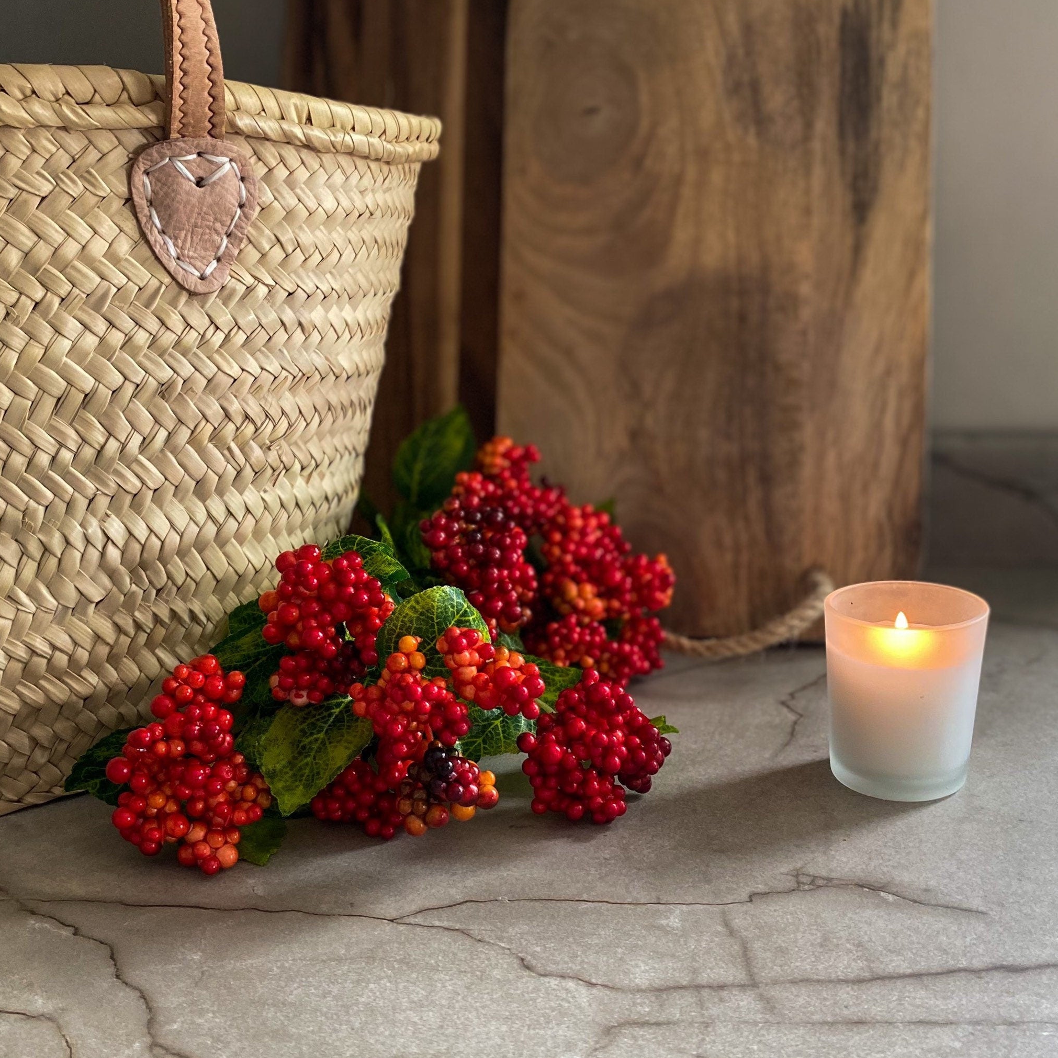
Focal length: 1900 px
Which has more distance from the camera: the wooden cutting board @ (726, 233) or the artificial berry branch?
The wooden cutting board
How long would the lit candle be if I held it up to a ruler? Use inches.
3.5 inches
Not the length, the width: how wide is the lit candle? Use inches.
2.4 inches
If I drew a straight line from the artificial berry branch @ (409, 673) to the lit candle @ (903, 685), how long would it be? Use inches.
7.9 inches
